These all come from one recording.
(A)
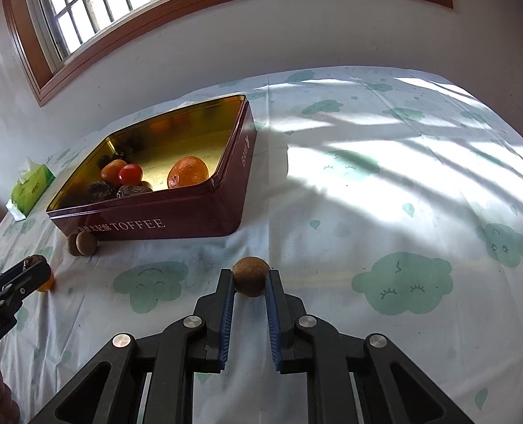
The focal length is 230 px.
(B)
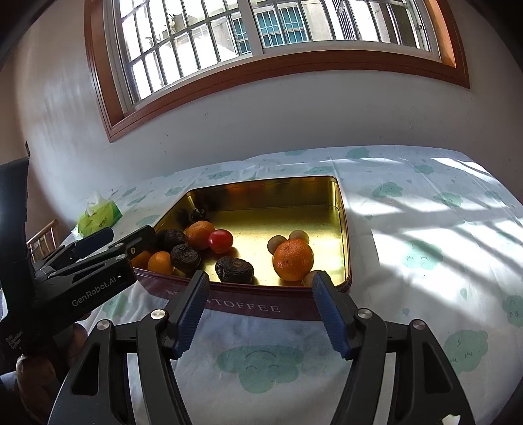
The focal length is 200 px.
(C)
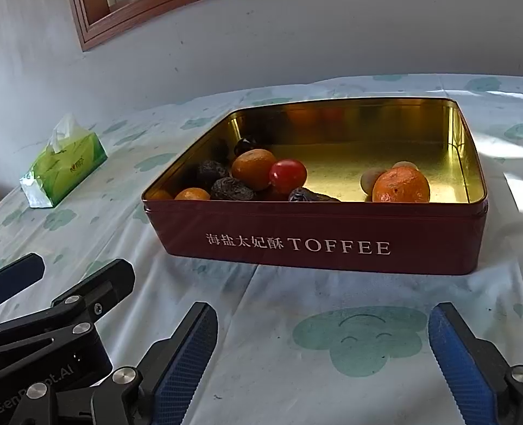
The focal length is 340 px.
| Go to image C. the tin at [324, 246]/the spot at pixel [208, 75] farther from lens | The spot at pixel [208, 75]. |
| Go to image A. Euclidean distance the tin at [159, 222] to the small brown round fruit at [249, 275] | 0.091 m. |
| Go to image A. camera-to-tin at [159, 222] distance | 0.169 m. |
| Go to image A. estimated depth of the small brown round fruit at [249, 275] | 0.119 m. |
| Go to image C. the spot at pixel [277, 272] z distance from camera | 0.215 m. |
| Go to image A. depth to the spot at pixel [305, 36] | 0.480 m. |
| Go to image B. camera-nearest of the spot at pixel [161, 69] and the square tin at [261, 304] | The square tin at [261, 304]. |
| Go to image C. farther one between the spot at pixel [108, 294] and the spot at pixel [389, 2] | The spot at pixel [389, 2]. |
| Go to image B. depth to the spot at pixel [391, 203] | 0.252 m. |
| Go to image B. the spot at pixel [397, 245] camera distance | 0.191 m. |
